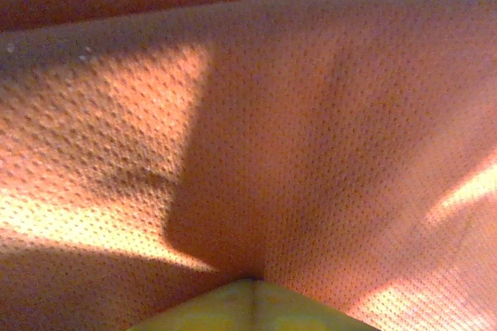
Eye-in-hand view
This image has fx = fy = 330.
**What's the hand-relative offset to the cloth at 187,133? I need it in metres. Tell me briefly.**
Estimate: 0.013 m to the left, 0.050 m up and 0.003 m back.

